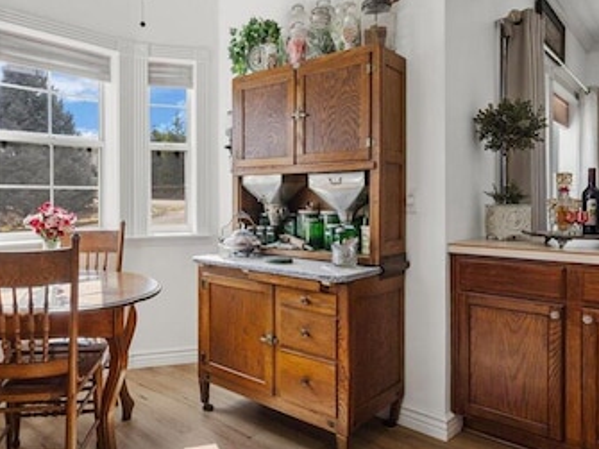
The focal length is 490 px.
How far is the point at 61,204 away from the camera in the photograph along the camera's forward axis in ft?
10.4

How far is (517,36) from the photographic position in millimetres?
3310

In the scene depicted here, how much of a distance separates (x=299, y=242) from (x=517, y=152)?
1.60 metres

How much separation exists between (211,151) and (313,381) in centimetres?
199

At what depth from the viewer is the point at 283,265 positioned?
2.50 metres

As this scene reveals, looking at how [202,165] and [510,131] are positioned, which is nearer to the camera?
[510,131]

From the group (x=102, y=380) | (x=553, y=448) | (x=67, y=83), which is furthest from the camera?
(x=67, y=83)

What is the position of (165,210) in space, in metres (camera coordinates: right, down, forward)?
(-1.04, -0.11, 3.62)

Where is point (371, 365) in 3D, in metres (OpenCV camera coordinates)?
(0.33, 0.68, 2.46)

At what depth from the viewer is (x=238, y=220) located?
3.10 m

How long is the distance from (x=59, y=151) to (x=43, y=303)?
1693 mm

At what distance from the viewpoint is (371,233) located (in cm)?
255

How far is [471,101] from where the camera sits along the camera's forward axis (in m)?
2.87

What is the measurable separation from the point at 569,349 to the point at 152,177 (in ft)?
8.99

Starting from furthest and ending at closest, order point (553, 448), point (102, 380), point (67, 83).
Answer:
point (67, 83) → point (553, 448) → point (102, 380)

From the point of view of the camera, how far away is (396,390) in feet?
8.83

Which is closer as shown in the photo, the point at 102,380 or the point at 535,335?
the point at 102,380

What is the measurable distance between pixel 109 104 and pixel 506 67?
2679mm

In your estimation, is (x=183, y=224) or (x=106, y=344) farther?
(x=183, y=224)

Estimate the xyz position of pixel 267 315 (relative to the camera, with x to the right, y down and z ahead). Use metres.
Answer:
(-0.18, 0.46, 2.52)

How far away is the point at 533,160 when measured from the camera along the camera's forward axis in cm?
359

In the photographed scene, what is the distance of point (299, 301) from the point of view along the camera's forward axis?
7.84 feet

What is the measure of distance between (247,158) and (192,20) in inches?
53.4
